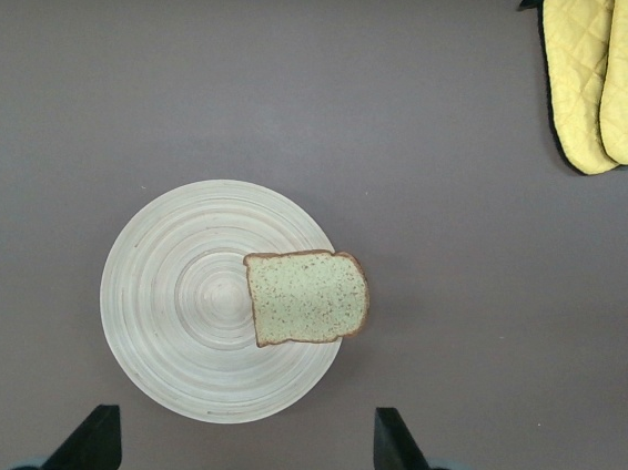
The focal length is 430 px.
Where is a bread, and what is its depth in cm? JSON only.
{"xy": [309, 295], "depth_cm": 50.3}
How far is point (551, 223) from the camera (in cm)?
53.4
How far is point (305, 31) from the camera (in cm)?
52.1
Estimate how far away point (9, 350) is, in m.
0.564
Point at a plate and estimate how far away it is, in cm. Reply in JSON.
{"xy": [175, 300], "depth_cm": 54.8}
